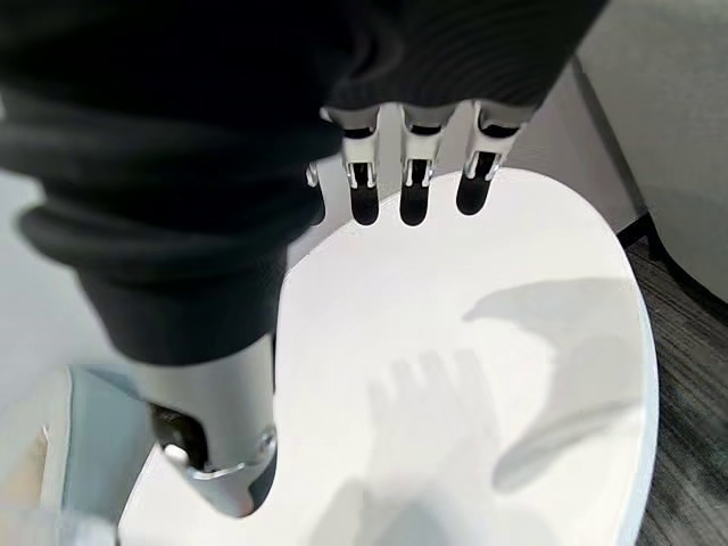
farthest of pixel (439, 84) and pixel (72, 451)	pixel (72, 451)
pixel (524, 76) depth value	6.2 centimetres
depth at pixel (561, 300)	21.7 centimetres
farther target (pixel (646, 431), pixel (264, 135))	pixel (646, 431)
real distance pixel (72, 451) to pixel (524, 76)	74.6 centimetres
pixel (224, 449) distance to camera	6.7 centimetres
